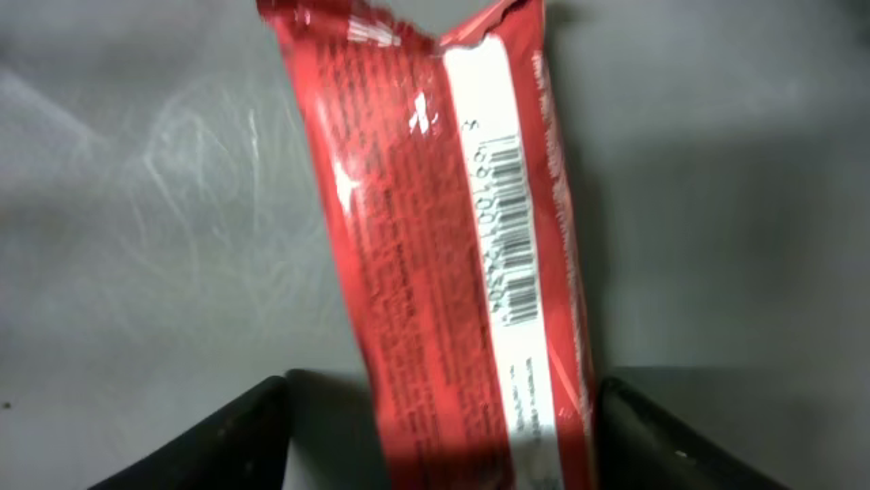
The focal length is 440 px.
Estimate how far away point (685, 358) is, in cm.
9.5
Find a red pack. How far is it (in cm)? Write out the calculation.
Position in the image: (427, 109)
Edges: (336, 257), (573, 224)
Apparent size = sqrt((573 - 336)^2 + (257 - 224)^2) = 239 px
Physical size ≈ 4.3 cm
Distance from the camera = focal length * physical size / apparent size = 440 * 4.3 / 239 = 7.9 cm
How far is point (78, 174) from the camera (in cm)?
8.9
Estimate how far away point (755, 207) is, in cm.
9.1
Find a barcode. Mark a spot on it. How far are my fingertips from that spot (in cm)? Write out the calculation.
Where the fingertips would meet: at (433, 402), depth ≈ 9.5 cm
Barcode: at (514, 308), depth ≈ 8.0 cm
Ahead = object depth - fingertip depth = 8.0 - 9.5 = -1.5 cm
Right of the fingertips ≈ 1.5 cm
Down from the fingertips ≈ -2.2 cm
Straight-line distance = sqrt(ahead^2 + right^2 + down^2) = sqrt((-1.5)^2 + 1.5^2 + (-2.2)^2) = 3.1 cm
